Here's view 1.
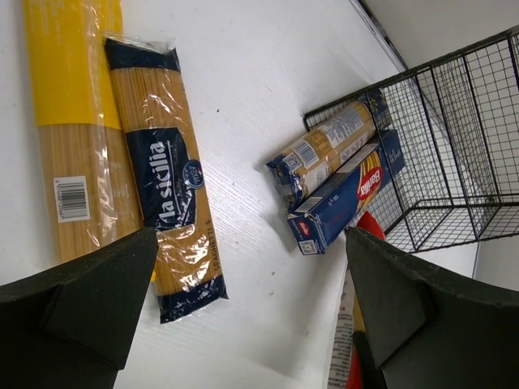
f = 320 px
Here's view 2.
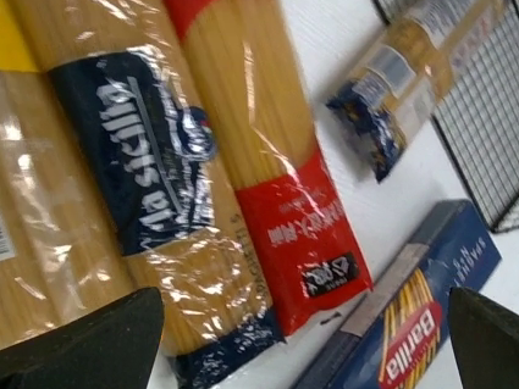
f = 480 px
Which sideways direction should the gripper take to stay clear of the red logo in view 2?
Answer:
left
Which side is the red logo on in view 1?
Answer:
right
